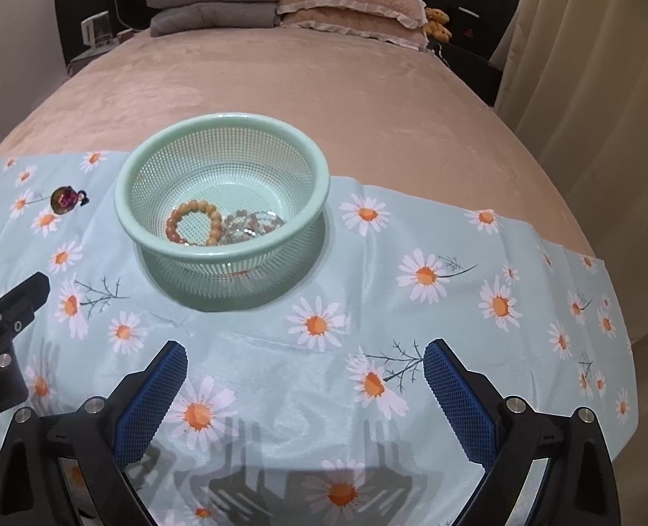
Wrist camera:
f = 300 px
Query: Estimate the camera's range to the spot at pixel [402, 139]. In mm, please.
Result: 470 mm
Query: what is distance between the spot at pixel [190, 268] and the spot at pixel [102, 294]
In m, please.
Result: 0.102 m
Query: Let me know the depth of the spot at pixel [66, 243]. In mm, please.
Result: 259 mm
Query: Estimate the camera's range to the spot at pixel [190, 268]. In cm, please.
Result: 26.5 cm
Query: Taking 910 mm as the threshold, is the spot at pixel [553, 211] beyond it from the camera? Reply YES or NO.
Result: NO
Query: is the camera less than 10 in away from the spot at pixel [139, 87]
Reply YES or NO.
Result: NO
